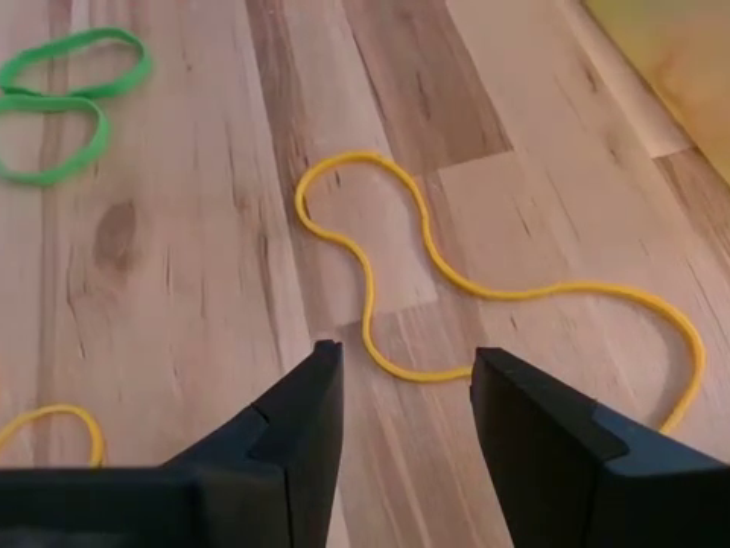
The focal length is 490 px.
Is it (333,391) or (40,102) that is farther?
(40,102)

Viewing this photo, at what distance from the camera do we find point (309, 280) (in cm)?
16.9

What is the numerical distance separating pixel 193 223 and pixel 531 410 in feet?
0.484

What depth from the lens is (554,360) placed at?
0.487 ft

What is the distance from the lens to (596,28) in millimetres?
203

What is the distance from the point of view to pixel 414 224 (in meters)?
0.174

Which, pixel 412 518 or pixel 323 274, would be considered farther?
pixel 323 274

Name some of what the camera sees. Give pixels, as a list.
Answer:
- long yellow band (479,289)

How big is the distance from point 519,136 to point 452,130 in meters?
0.025

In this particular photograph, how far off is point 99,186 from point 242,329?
0.091 m

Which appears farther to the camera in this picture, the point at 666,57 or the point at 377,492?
the point at 666,57

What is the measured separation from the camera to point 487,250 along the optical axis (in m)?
0.167

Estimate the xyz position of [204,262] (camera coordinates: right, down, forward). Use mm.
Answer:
(-57, -4, 177)

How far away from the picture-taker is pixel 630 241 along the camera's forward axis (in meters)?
0.162

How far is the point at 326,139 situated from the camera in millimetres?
195

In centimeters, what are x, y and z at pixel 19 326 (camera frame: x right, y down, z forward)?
(-12.3, 1.9, 17.5)

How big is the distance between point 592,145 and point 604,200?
2.4cm

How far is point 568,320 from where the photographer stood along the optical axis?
0.153 metres
